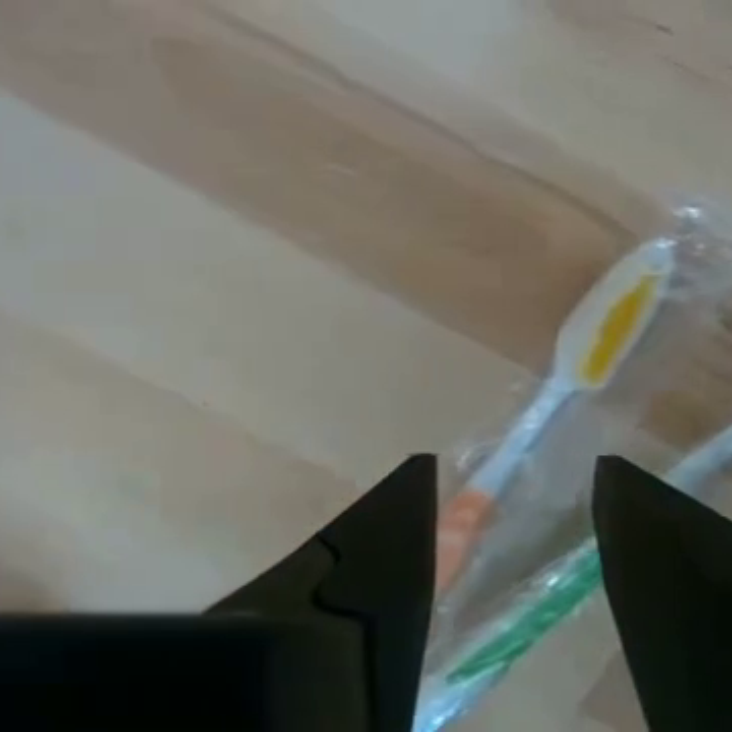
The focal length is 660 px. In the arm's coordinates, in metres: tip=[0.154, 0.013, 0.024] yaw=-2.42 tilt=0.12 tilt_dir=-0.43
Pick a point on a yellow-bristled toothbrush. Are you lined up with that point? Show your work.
Yellow-bristled toothbrush: at (600, 334)
Where the gripper would land: (509, 408)
Gap right in the picture ≈ 0.019 m
Gap up in the picture ≈ 0.018 m
Picture right, in the arm's axes = (cos(yaw), sin(yaw)) = (cos(-2.42), sin(-2.42)) = (-0.751, -0.661)
Picture up, in the arm's axes = (-sin(yaw), cos(yaw)) = (0.661, -0.751)
Move = gap right × picture right + gap up × picture up = 0.019 × (-0.751, -0.661) + 0.018 × (0.661, -0.751) = (-0.002, -0.026) m
Goal = tip + move = (0.154, 0.013) + (-0.002, -0.026) = (0.152, -0.013) m
Distance to move = √((-0.002)² + (-0.026)²) = 0.026 m
Lined up (within 0.02 m)? 0.026 ≥ 0.02, so no
